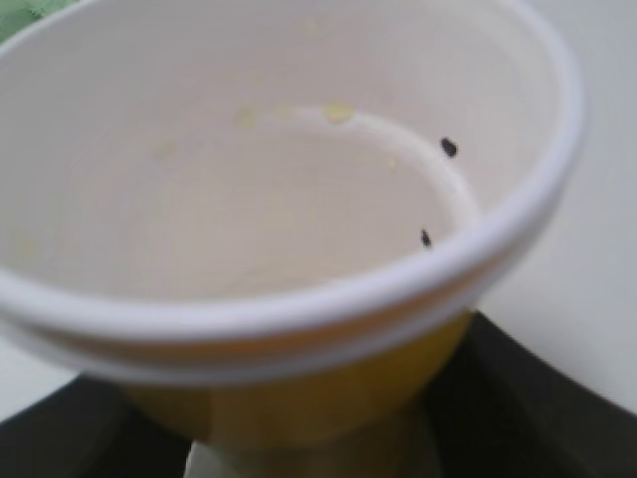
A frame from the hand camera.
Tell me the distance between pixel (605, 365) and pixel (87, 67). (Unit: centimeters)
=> 11.2 cm.
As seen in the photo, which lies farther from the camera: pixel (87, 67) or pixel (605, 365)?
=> Pixel (605, 365).
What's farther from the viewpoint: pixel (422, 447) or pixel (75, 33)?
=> Pixel (422, 447).
